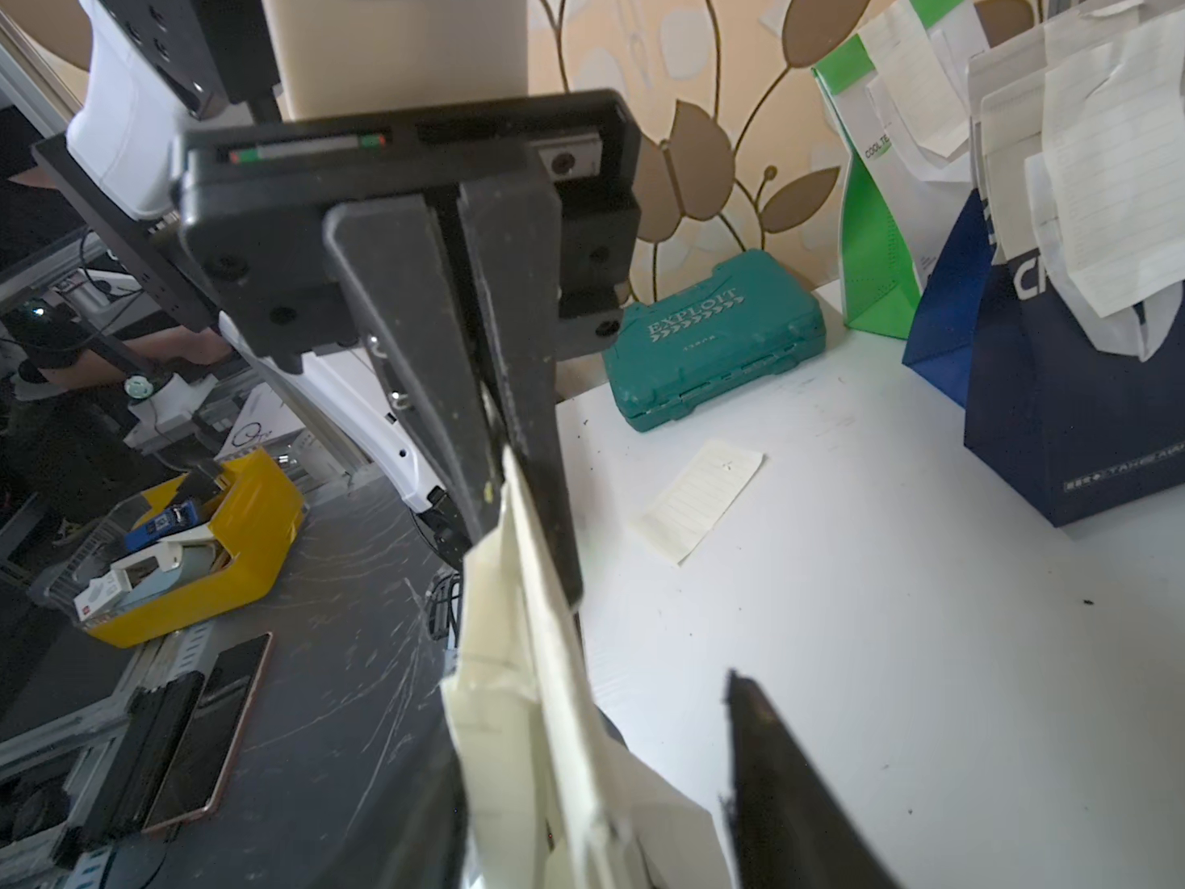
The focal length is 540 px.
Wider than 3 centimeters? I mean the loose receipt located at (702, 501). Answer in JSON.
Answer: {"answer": true}
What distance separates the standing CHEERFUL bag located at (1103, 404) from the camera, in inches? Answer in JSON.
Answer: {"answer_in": 13.8}
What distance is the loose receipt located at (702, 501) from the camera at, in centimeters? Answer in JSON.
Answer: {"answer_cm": 52.2}
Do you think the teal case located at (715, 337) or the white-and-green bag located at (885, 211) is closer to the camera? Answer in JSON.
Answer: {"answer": "white-and-green bag"}
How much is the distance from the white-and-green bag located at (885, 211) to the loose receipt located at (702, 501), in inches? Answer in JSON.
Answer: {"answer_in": 12.2}
